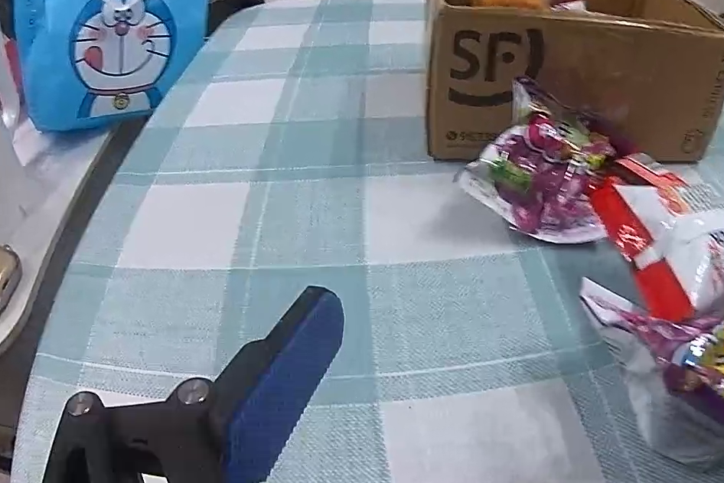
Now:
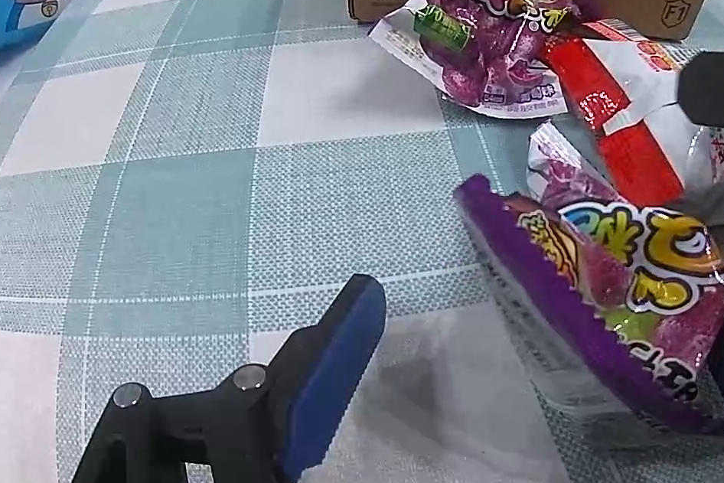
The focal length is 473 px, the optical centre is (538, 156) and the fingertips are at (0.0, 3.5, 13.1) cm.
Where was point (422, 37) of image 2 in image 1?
[495, 182]
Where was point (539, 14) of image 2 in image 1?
[583, 161]
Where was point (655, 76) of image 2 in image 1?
[672, 221]
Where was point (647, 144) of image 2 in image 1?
[668, 275]
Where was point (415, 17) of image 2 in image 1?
[490, 167]
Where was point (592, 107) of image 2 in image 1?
[626, 244]
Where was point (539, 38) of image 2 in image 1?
[584, 179]
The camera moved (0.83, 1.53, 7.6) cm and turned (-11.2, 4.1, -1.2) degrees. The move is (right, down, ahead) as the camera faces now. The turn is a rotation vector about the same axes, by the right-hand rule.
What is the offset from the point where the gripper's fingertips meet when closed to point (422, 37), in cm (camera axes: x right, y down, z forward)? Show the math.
Same point in image 1: (495, 182)
Lens distortion: too large to triangulate
Estimated depth ≈ 22.3 cm
Right of the camera ≈ -5.7 cm
Down from the camera ≈ -5.9 cm
Offset = (right, down, depth) - fingertips = (-5.7, -5.9, 22.3) - (0.0, 3.5, 13.1) = (-5.7, -9.4, 9.2) cm
Is that point where the fingertips would close? no
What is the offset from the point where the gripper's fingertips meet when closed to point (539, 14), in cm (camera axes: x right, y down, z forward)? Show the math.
Same point in image 1: (583, 161)
Lens distortion: too large to triangulate
Estimated depth ≈ 24.3 cm
Right of the camera ≈ 0.1 cm
Down from the camera ≈ -7.5 cm
Offset = (right, down, depth) - fingertips = (0.1, -7.5, 24.3) - (0.0, 3.5, 13.1) = (0.1, -11.0, 11.2) cm
Is that point where the fingertips would close? no
